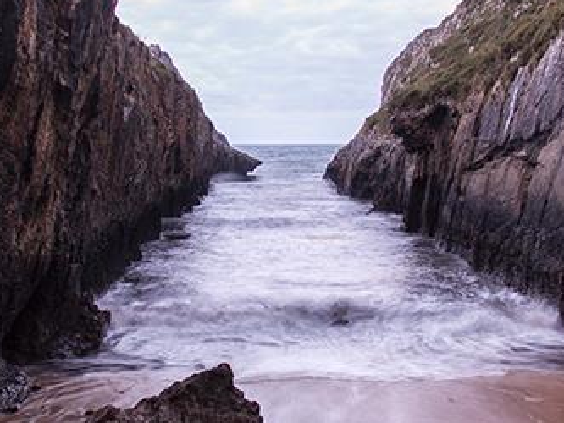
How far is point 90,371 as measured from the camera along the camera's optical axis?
12.3 metres

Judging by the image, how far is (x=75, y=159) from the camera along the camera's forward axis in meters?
15.8

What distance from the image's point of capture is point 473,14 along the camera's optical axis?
4565cm

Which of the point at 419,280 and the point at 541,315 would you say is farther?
the point at 419,280

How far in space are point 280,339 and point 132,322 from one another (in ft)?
9.99

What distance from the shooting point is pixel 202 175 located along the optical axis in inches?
2142

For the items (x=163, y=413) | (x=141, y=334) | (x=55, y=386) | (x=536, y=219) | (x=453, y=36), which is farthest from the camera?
(x=453, y=36)

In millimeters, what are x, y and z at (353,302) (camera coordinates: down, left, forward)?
(1903, -1479, 17188)

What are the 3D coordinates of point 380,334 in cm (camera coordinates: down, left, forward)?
(228, -181, 1525)

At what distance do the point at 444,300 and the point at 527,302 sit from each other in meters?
1.67

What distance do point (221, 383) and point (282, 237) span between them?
22.6 meters

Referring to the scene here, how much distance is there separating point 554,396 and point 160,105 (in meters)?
25.2

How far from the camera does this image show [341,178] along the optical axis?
63.1 metres

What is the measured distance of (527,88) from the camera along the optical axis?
69.1ft

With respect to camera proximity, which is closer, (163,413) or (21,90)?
(163,413)

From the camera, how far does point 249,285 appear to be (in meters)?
19.2

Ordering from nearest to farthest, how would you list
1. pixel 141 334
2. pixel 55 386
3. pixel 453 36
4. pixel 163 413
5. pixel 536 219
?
pixel 163 413 < pixel 55 386 < pixel 141 334 < pixel 536 219 < pixel 453 36

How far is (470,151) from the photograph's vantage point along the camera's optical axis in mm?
25238

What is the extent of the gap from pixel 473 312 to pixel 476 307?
0.47 m

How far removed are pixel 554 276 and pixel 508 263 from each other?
3.30 m

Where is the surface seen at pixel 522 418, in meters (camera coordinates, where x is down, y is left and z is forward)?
(2.55, -2.94, 10.17)

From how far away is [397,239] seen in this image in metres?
29.9

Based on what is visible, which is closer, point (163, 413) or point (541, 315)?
point (163, 413)
